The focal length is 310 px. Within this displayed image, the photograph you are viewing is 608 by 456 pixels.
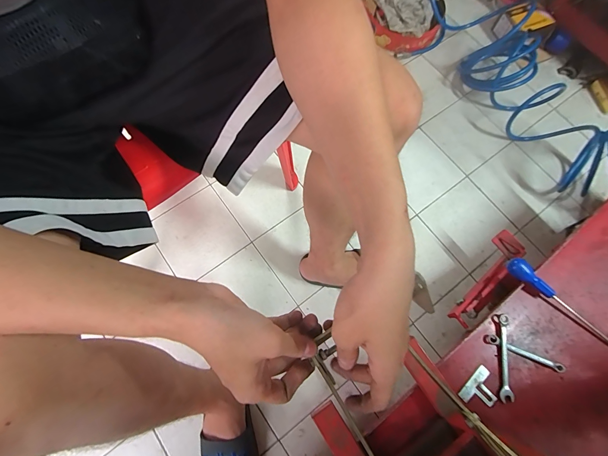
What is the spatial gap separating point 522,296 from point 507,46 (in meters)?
0.78

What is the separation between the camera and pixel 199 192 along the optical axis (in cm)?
81.8

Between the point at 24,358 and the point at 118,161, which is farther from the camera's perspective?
the point at 118,161

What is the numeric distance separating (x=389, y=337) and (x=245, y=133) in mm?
275

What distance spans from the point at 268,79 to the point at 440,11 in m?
0.91

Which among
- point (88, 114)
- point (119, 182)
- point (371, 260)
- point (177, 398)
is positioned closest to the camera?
point (371, 260)

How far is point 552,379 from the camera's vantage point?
20.97 inches

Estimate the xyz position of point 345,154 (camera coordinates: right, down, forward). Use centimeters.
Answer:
(3.2, -5.8, 24.0)

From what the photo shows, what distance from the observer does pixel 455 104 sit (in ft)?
3.08

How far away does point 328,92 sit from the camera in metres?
0.24

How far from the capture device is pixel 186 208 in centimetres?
80.6

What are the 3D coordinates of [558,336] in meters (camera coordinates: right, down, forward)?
(0.459, 0.196, 0.553)

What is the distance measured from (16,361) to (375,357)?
281 millimetres

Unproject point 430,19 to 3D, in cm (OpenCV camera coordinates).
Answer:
(38.9, -64.5, 94.4)

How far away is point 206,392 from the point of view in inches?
20.81

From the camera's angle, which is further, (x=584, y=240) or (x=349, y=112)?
(x=584, y=240)

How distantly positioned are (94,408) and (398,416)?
44.9cm

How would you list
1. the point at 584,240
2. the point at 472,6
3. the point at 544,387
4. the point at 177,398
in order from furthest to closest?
the point at 472,6 → the point at 584,240 → the point at 544,387 → the point at 177,398

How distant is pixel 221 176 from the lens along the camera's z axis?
0.43 meters

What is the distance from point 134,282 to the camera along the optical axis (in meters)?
0.23

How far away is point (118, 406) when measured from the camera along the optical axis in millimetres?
340

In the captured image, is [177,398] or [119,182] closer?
[119,182]

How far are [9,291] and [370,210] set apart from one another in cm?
25.3
